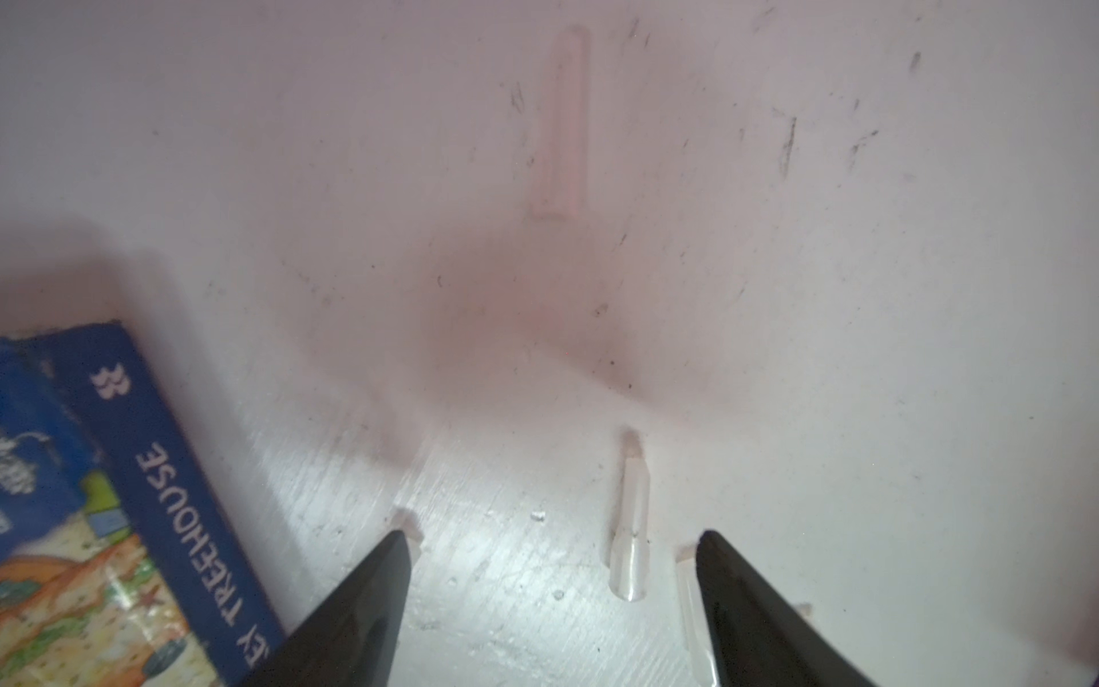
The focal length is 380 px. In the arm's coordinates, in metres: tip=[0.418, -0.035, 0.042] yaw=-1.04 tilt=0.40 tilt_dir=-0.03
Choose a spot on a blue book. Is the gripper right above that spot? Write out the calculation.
Blue book: at (135, 445)
Spot straight below the gripper: (531, 494)
Error right in the picture ≈ -0.091 m
Error up in the picture ≈ 0.029 m
Picture right, in the arm's axes = (cos(yaw), sin(yaw)) = (cos(-1.04), sin(-1.04)) = (0.506, -0.862)
Picture up, in the arm's axes = (-sin(yaw), cos(yaw)) = (0.862, 0.506)
Move = error right × picture right + error up × picture up = -0.091 × (0.506, -0.862) + 0.029 × (0.862, 0.506) = (-0.021, 0.093) m
Goal = tip + move = (0.418, -0.035) + (-0.021, 0.093) = (0.397, 0.058) m
Length of the move = √((-0.021)² + 0.093²) = 0.095 m
Lined up (within 0.02 m)? 0.095 ≥ 0.02, so no
